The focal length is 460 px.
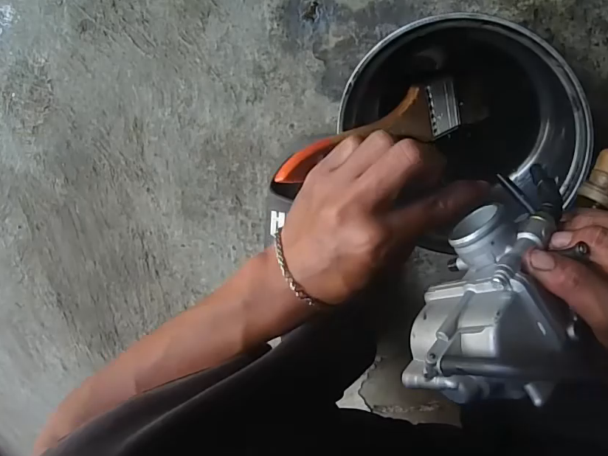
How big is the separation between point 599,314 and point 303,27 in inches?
13.17

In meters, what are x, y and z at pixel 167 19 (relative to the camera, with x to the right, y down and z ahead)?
(-0.142, -0.207, 0.408)

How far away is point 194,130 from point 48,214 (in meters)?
0.292

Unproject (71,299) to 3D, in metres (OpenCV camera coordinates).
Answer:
(-0.378, 0.106, 0.657)

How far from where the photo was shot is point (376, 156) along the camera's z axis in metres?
0.237

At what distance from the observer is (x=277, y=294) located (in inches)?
11.29

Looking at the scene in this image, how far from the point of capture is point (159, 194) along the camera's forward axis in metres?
0.509

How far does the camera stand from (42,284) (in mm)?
662

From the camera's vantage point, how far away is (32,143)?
1.736ft

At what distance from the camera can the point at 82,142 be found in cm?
50.5

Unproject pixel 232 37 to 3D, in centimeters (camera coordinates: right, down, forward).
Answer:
(-7.2, -18.0, 40.2)

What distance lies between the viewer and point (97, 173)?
52.1 cm

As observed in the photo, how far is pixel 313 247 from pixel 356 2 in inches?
9.06

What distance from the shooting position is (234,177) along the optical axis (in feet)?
1.549

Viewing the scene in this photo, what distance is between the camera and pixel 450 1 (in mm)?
332
